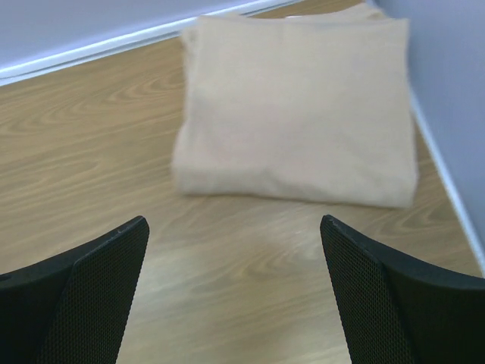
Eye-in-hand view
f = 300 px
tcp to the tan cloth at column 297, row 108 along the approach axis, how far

17.3 cm more.

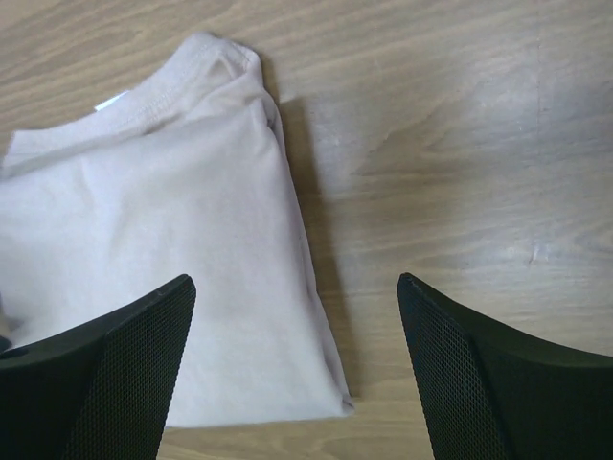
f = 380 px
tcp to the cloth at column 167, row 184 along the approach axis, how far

7.6 cm more.

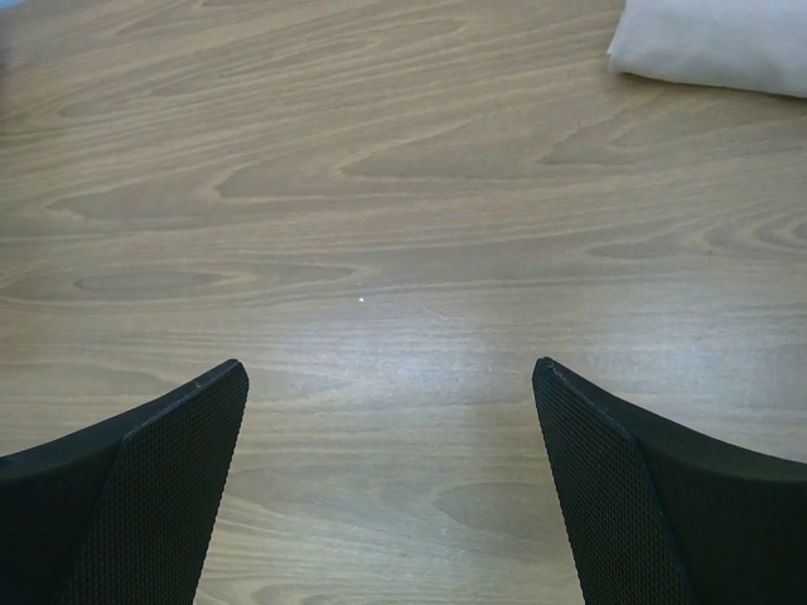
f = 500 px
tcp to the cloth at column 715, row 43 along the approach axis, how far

17.0 cm more.

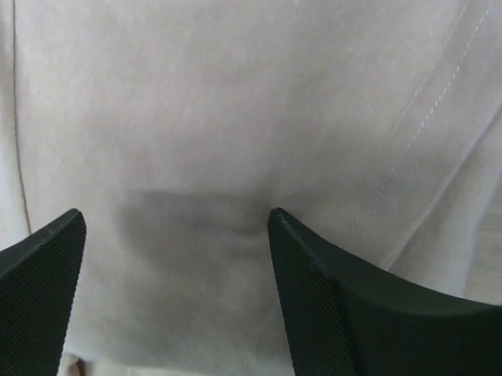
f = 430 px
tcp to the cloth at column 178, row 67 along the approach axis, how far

4.7 cm more.

